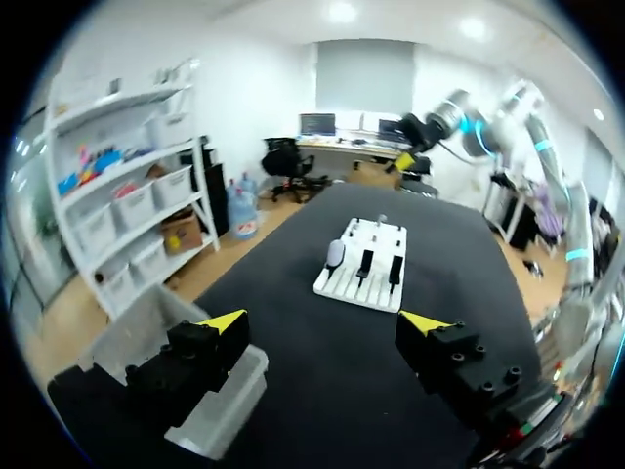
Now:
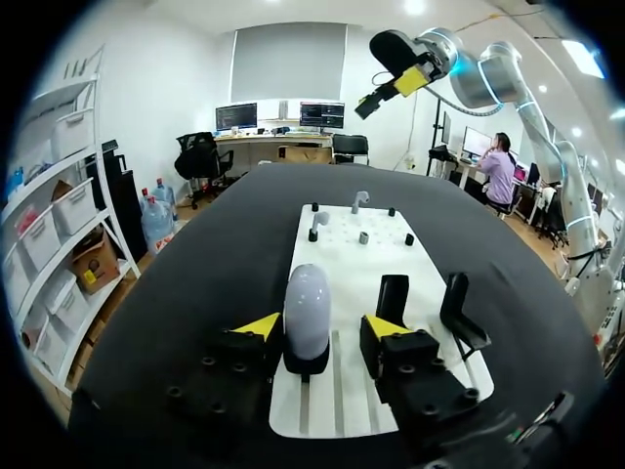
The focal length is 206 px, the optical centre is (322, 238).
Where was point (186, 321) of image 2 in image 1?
[288, 257]
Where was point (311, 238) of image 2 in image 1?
[350, 235]
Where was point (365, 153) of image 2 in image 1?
[429, 174]
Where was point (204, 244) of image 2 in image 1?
[298, 230]
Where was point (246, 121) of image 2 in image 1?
[327, 129]
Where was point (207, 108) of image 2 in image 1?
[292, 113]
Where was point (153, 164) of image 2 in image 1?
[239, 158]
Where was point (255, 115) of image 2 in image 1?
[334, 125]
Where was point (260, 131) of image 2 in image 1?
[339, 140]
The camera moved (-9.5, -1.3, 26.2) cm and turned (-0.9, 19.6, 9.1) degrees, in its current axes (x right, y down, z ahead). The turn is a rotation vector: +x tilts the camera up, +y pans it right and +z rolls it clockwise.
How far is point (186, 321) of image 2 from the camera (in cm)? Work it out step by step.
In image 1: (288, 257)
Lens distortion: too large to triangulate
Depth ~ 13.8 cm
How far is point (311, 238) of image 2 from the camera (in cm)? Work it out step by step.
In image 1: (350, 235)
Lens distortion: small
With the camera's turn undone = (350, 235) rotated by (0.9, -19.6, -9.1) degrees = (278, 233)
Disparity in x = 278 - 311 = -33 px
Pixels from centre = 278 - 322 = -44 px
Depth = (focal length * move right - pixels from centre * move ahead) / disparity = (206 * (-9.5) - (-44) * 26.2) / (-33) = (-1957 - (-1152.8)) / (-33) = -804.2 / (-33) = 24.4 cm
